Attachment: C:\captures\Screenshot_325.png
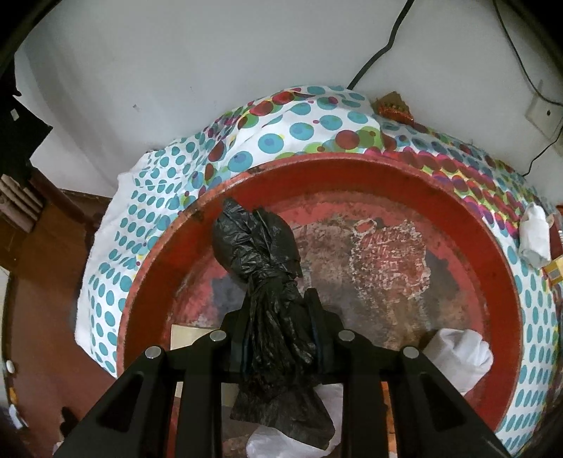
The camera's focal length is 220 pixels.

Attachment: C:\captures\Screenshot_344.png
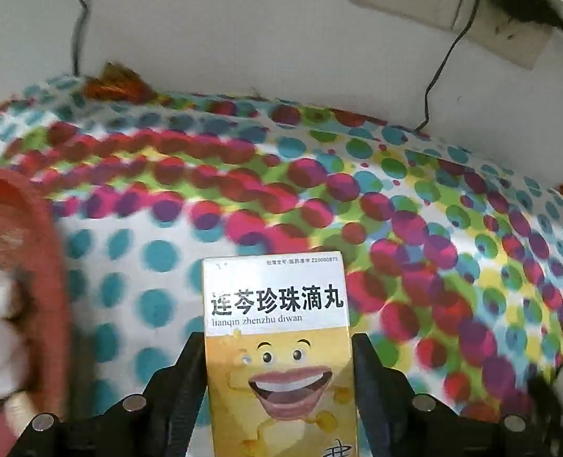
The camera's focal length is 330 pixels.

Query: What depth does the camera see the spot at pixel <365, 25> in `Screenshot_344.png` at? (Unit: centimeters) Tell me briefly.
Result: Looks like 22.5 cm.
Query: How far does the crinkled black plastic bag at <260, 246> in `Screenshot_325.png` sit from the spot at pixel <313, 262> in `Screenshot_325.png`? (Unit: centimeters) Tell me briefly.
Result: 5.6 cm
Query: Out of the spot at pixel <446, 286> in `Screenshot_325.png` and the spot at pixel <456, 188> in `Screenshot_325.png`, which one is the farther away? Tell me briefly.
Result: The spot at pixel <456, 188> in `Screenshot_325.png` lies farther out.
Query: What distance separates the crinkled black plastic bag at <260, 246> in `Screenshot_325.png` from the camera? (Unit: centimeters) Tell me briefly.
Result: I'd estimate 12.3 cm.
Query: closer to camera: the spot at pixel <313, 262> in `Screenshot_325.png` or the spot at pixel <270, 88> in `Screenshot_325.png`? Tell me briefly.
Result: The spot at pixel <313, 262> in `Screenshot_325.png` is nearer the lens.
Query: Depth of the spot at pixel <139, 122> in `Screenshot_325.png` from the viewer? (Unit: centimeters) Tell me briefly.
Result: 38.4 cm from the camera.
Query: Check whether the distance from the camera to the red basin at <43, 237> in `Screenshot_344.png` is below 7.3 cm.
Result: No
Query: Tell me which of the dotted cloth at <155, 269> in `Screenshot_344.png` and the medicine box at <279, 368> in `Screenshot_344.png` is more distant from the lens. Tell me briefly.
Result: The dotted cloth is deeper.
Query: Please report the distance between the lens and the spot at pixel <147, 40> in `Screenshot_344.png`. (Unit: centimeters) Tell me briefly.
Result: The depth is 26.5 cm.
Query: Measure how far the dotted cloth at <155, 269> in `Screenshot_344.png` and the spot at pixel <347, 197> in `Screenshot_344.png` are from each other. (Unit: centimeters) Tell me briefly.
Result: About 14.7 cm.
